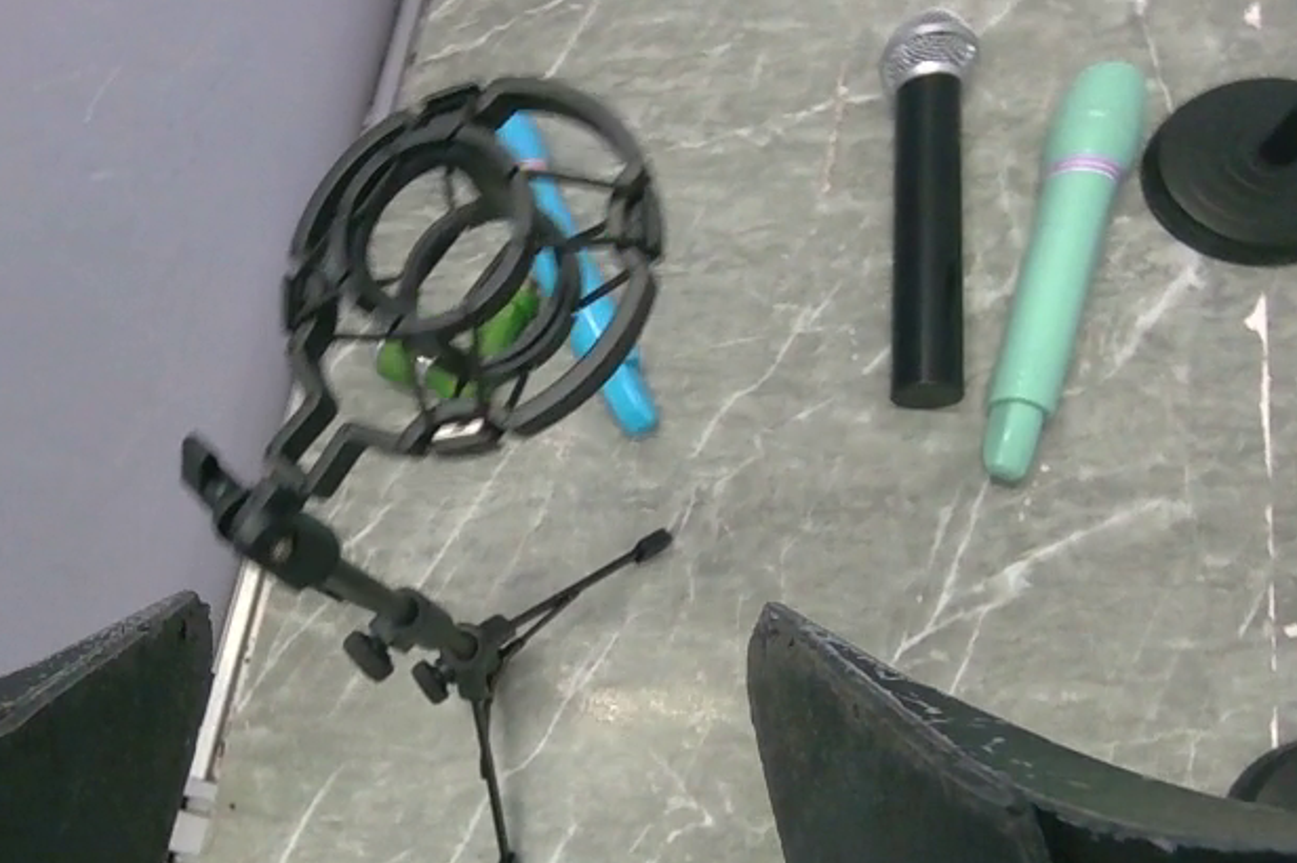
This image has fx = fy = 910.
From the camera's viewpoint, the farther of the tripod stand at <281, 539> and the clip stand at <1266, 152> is the clip stand.
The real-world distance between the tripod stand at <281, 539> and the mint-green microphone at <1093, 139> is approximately 47.5 centimeters.
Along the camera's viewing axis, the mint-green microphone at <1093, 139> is 46.7 centimeters out.
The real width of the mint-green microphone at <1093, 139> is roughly 3.4 centimeters.
